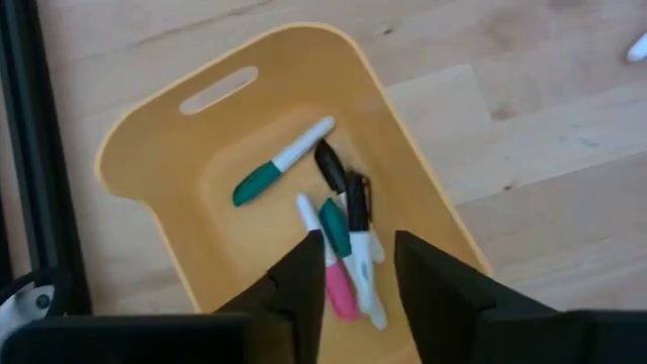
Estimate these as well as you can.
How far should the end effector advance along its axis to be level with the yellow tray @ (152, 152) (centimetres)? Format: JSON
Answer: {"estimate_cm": 7.9}
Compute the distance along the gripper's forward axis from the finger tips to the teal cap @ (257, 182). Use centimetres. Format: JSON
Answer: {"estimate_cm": 10.6}
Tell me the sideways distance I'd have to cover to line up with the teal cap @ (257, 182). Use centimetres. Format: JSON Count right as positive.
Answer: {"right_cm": -5.6}
